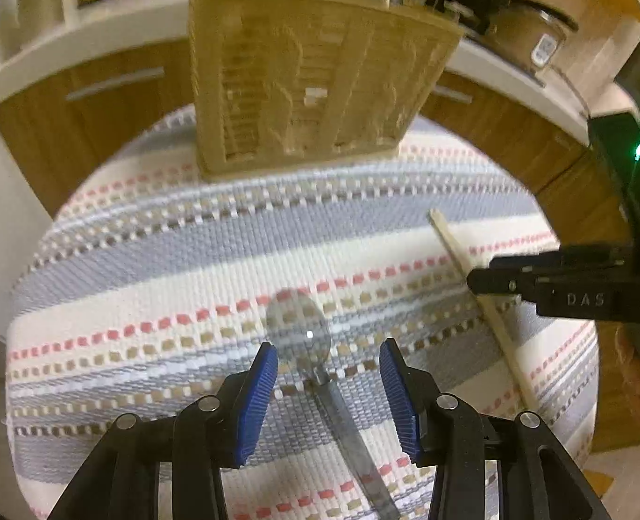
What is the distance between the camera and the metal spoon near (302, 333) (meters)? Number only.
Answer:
0.167
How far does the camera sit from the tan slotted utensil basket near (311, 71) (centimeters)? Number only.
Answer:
14.5
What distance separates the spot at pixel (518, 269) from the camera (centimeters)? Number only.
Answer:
14.6
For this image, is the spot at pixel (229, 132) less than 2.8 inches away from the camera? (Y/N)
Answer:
N
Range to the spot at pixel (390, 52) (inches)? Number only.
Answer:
5.7
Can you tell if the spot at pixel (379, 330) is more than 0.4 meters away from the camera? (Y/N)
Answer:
N
